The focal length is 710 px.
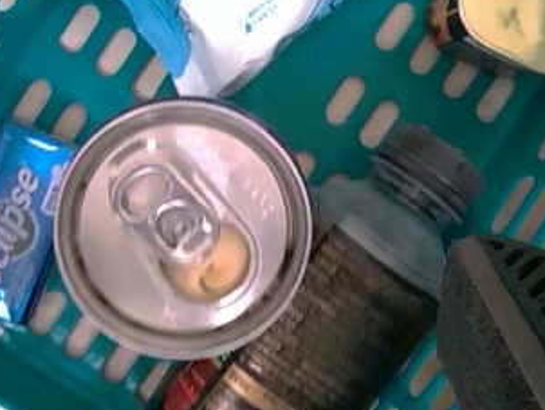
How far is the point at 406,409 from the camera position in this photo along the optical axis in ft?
0.820

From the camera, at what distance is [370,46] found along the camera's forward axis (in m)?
0.297

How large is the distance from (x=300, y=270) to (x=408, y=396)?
0.122 m

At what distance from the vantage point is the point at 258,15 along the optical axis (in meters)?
0.242

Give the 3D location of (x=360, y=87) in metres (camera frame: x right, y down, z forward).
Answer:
(0.037, -0.050, 0.299)

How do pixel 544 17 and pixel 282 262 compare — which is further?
pixel 544 17

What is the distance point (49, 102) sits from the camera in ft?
0.937

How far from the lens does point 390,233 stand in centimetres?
24.7

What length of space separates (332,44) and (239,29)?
63mm

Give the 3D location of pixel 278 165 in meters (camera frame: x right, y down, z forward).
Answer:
(0.001, -0.008, 0.149)

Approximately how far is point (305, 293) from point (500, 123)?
128 mm

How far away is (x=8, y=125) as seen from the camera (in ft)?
0.876

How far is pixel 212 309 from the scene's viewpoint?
0.149 m

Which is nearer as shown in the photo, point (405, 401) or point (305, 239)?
point (305, 239)

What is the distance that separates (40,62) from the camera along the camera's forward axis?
283 millimetres

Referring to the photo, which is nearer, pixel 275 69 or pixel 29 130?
pixel 29 130

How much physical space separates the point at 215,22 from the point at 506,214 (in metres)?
0.133

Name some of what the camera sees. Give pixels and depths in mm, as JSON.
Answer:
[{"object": "purple can", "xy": [183, 223], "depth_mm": 147}]
